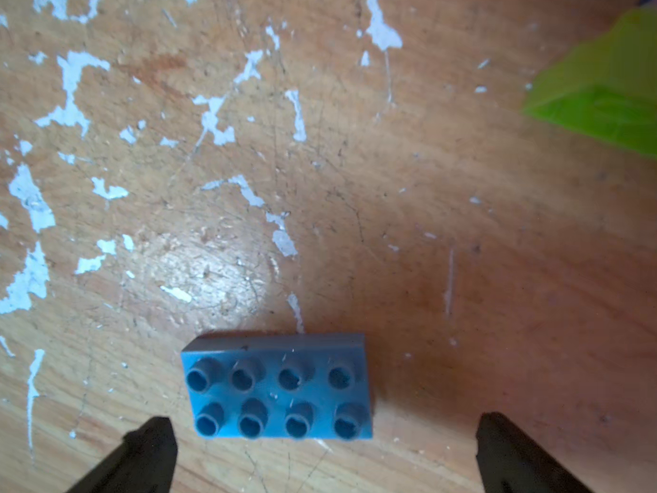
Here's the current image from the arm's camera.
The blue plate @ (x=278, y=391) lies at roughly 4 inches from the camera.
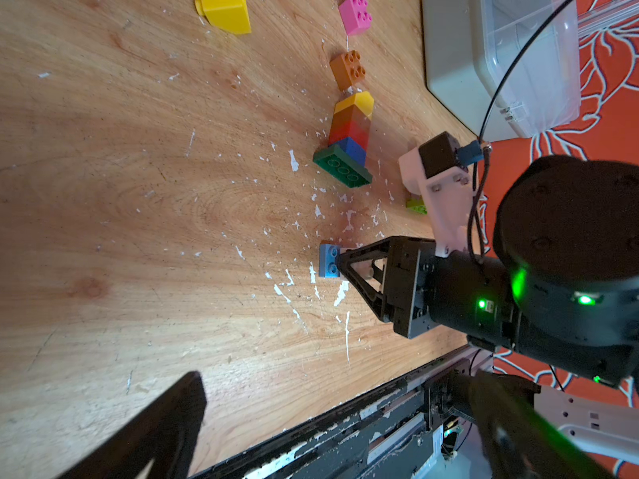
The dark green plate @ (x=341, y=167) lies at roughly 11 inches from the camera.
